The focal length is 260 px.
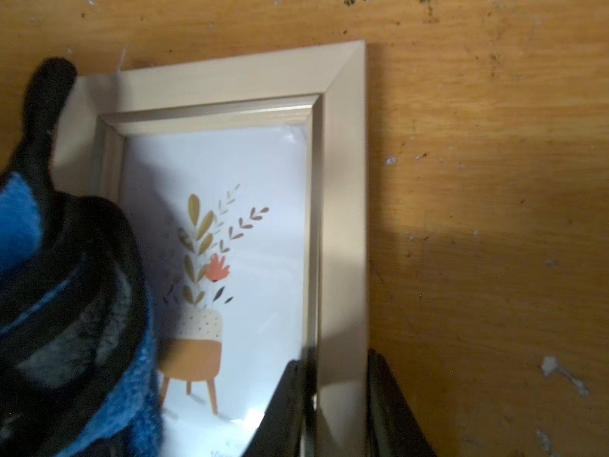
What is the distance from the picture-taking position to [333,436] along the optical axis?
0.262 ft

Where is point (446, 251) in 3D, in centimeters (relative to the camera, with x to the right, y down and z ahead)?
(5.6, 0.8, 9.7)

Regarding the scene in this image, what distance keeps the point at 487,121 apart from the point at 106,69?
199 mm

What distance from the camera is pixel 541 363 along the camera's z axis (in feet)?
0.279

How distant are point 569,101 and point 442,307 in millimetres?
90

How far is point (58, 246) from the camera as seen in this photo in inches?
3.33

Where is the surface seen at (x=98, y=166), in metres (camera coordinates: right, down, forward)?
(-0.093, -0.026, 0.122)

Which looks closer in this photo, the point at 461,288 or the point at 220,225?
the point at 461,288

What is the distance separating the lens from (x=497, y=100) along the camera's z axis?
99 millimetres

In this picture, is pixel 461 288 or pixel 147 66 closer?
pixel 461 288

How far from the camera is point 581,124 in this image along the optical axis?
0.090m

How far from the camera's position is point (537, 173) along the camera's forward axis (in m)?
0.092

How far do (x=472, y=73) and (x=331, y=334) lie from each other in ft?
0.374

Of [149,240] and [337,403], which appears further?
[149,240]

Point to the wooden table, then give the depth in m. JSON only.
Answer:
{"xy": [530, 237], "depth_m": 0.090}

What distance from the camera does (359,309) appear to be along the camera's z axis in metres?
0.089

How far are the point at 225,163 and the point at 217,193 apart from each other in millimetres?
14

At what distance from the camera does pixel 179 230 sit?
0.122 m
